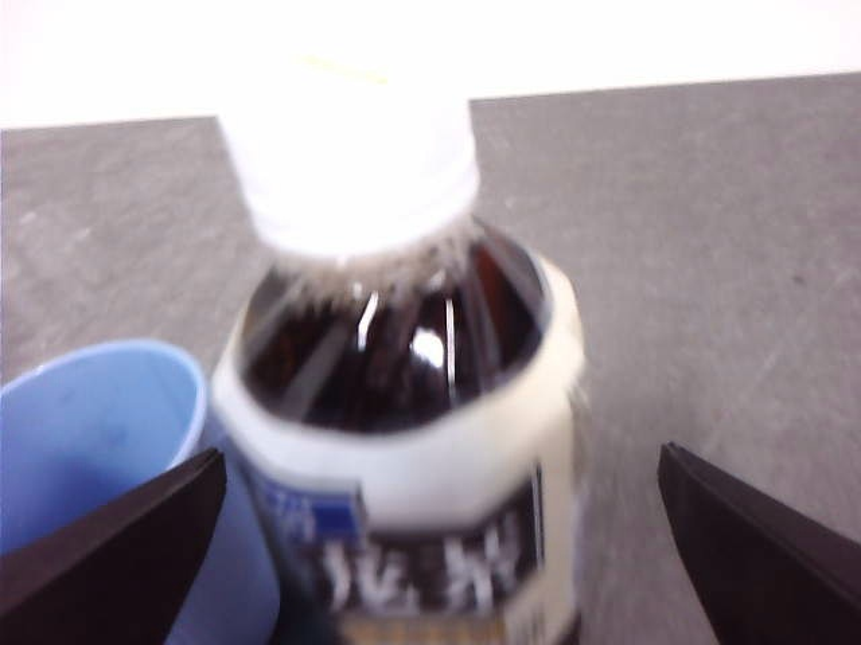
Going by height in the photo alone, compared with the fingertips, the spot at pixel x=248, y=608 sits lower.
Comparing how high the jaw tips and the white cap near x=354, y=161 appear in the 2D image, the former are lower.
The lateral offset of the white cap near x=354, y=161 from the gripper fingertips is 14mm to the left.
